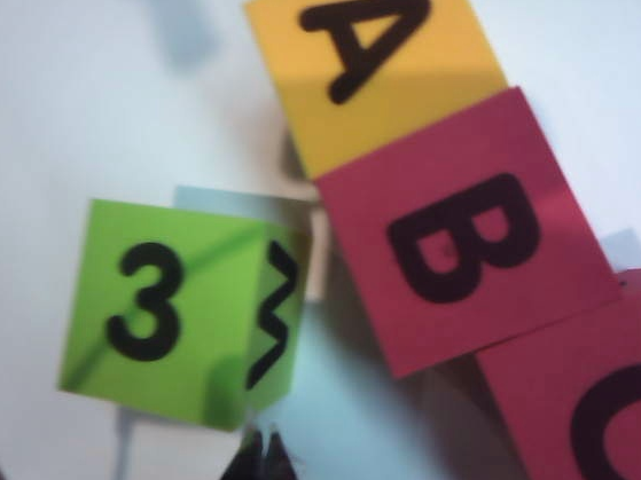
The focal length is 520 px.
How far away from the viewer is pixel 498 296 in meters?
0.12

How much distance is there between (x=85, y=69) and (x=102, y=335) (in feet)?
0.39

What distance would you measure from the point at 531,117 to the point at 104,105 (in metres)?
0.15

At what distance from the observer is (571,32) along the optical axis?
0.539 feet

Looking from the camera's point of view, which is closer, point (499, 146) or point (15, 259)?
point (499, 146)

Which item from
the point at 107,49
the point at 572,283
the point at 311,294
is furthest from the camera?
the point at 107,49

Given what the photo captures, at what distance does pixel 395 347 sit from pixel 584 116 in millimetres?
99

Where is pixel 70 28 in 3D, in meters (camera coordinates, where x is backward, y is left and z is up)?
(-0.206, 0.099, 0.084)

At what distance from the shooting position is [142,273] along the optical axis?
133 millimetres

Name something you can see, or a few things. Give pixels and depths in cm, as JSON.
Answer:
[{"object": "lime cube", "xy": [163, 307], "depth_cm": 13.1}]

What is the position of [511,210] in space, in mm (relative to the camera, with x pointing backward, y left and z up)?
(-115, -42, 7)

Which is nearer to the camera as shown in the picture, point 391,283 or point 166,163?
point 391,283

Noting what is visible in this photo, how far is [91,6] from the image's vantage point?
205 millimetres

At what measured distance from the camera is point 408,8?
0.12 metres

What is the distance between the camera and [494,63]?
0.12 metres

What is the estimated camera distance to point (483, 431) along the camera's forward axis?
159 mm

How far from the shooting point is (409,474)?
0.16 m
